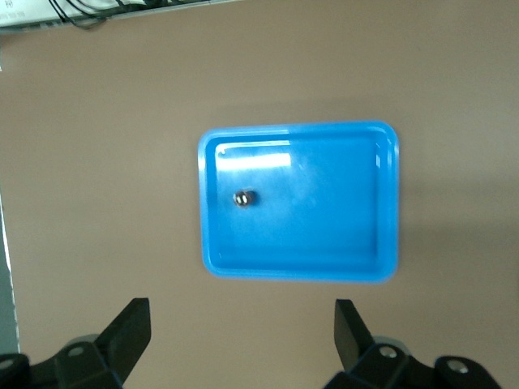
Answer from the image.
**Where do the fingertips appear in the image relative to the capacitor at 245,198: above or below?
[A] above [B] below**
B

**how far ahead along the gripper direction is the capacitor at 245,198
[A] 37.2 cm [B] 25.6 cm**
A

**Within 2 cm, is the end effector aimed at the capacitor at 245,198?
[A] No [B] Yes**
A

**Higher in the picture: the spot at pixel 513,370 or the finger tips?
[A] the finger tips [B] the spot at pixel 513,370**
A

